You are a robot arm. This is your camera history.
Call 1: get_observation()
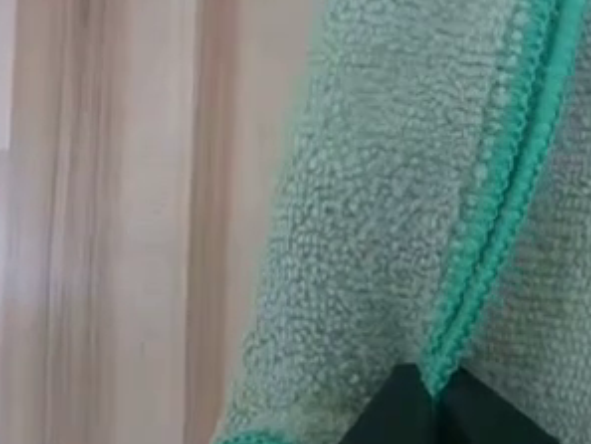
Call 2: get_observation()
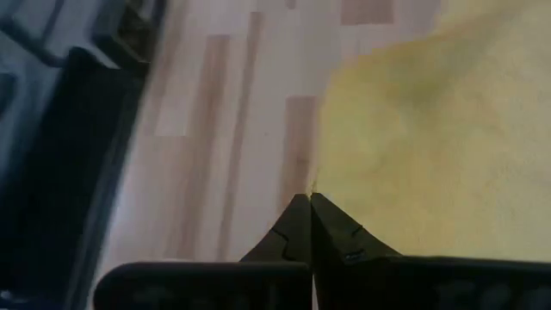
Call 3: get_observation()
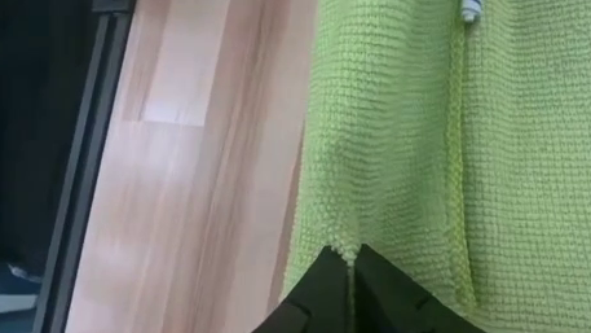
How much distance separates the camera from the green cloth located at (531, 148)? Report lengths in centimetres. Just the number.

11.6

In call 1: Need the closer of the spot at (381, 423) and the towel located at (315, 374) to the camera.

spot at (381, 423)

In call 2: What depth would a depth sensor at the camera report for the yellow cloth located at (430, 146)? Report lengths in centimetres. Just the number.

20.3

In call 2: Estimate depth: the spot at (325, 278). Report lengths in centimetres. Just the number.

7.6

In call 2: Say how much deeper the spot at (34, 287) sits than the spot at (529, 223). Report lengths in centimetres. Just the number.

4.7

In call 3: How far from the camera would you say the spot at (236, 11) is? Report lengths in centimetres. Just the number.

17.2

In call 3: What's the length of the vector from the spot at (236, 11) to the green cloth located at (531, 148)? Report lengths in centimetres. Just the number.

11.9

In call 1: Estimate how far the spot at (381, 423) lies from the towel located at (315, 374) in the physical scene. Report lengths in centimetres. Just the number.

3.5

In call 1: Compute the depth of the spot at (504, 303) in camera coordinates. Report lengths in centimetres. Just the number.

10.6

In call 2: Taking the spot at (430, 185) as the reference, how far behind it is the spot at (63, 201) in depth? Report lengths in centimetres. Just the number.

5.2

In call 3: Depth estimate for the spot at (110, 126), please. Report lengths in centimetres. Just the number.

19.3

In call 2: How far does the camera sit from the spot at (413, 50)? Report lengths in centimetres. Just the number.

23.0

